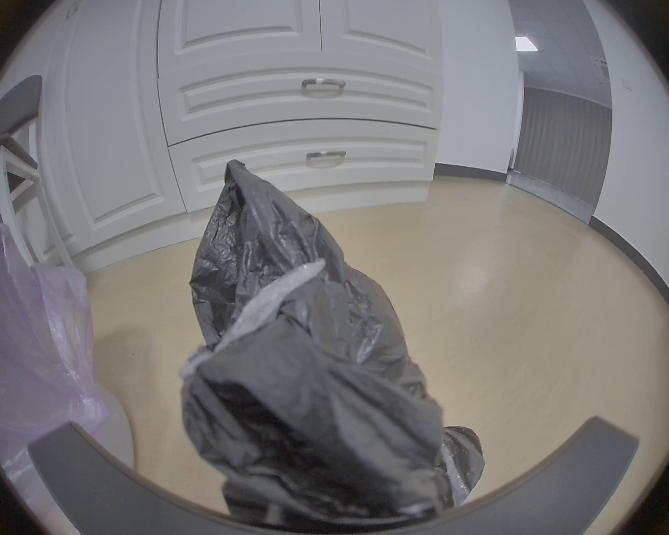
As far as I can tell, pixel (353, 106) is 16 inches from the camera.
The straight-line distance between pixel (298, 179) and pixel (409, 268) is 14 inches.
Measured from the camera, pixel (434, 349) is 8 inches away.
Pixel (409, 268) has a depth from the camera of 13 inches.
The photo places pixel (202, 148) at a depth of 14 inches.
Looking at pixel (371, 172) and pixel (468, 346), the one further back is pixel (371, 172).
